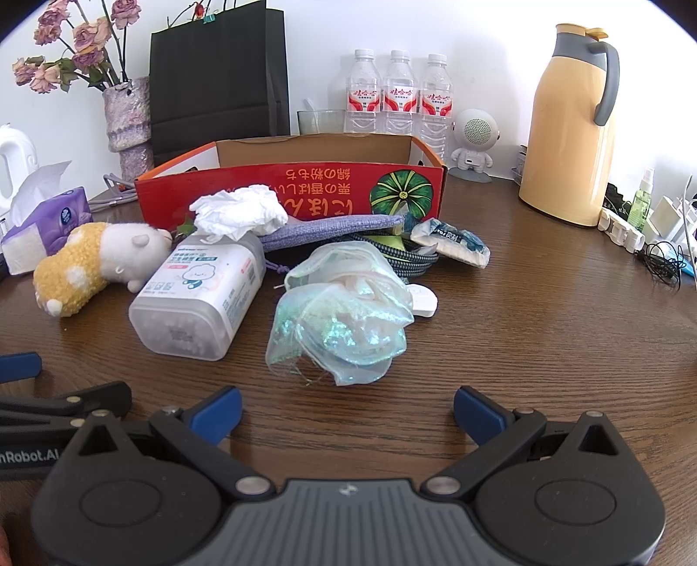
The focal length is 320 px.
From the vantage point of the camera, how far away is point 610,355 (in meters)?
0.179

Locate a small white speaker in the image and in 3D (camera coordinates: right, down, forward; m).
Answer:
(475, 144), at (0.213, -0.290, 0.474)

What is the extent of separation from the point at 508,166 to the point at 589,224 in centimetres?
23.8

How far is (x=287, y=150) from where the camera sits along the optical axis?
0.460m

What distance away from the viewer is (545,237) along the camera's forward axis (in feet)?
1.078

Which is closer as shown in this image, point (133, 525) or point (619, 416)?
point (133, 525)

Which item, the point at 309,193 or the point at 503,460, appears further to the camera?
the point at 309,193

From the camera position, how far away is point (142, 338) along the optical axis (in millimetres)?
171

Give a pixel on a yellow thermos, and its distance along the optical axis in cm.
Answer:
[570, 126], 30.5 cm

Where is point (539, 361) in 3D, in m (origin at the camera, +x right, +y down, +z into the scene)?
(0.118, 0.030, 0.178)

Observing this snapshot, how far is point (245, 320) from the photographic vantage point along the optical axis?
0.206 metres

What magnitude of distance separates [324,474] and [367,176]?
0.801 ft

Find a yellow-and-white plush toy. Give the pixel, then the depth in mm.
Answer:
(91,266), 207 mm

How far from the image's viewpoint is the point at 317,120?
0.514 m

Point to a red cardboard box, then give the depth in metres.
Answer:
(287, 183), 0.285 metres

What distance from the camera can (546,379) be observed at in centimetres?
16.6

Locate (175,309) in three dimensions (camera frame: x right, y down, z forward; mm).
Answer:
(-94, -2, 157)

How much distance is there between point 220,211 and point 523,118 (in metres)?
0.592

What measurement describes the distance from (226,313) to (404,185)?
198 millimetres

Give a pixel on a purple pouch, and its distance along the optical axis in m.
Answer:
[331,229], 0.219 m

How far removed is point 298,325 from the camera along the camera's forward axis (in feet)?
0.429

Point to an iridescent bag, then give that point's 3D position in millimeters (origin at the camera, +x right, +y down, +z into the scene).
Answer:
(344, 318), at (-3, 2, 132)

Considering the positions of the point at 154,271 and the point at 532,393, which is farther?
the point at 154,271
